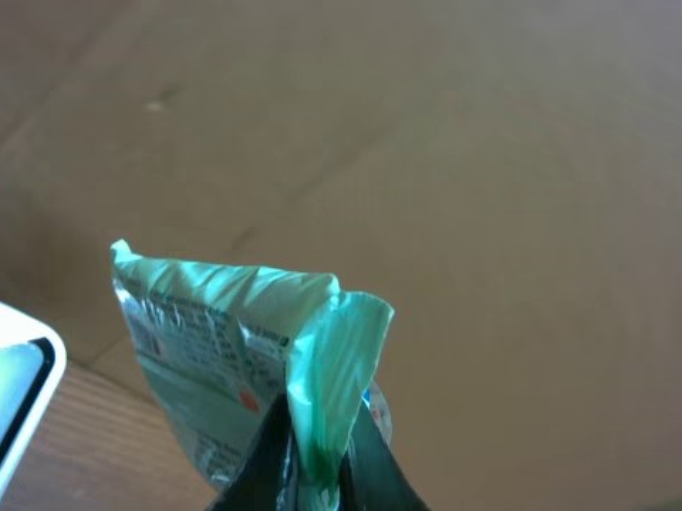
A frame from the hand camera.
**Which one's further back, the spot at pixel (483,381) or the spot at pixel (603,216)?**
My answer is the spot at pixel (483,381).

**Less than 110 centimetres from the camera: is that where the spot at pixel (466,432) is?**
yes

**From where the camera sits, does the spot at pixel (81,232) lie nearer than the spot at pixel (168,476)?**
yes

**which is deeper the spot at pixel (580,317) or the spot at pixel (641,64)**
That's the spot at pixel (580,317).

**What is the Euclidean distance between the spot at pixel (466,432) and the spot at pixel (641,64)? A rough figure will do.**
approx 39 centimetres

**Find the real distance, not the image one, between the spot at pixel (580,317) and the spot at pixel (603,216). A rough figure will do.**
About 11 centimetres apart.

